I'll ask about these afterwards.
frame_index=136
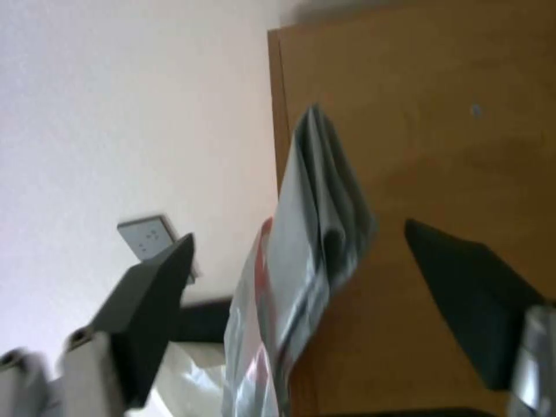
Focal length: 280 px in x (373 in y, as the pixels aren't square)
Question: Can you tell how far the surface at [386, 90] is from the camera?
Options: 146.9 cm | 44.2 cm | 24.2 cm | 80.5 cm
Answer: 24.2 cm

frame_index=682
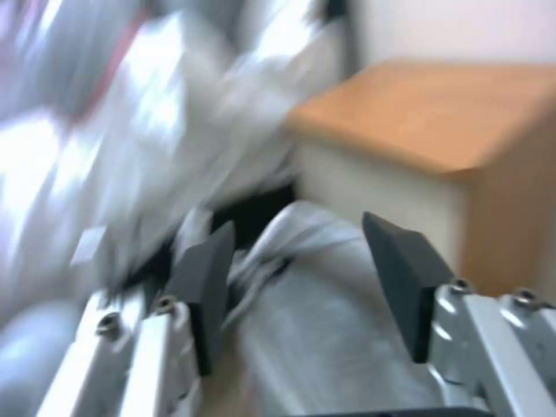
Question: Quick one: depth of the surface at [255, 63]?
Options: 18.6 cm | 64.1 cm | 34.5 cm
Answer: 64.1 cm

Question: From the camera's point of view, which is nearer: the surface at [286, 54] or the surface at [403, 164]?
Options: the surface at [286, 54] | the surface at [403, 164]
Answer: the surface at [403, 164]

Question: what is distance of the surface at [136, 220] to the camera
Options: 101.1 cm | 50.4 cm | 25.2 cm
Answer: 50.4 cm

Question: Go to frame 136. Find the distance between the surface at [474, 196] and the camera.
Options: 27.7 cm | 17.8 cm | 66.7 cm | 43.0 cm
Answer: 17.8 cm

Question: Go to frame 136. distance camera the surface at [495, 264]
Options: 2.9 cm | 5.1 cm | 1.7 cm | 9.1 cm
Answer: 9.1 cm

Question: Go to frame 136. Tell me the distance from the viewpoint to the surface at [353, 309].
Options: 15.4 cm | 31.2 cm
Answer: 15.4 cm

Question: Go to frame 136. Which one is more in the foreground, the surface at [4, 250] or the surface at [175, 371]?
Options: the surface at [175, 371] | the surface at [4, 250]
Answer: the surface at [4, 250]

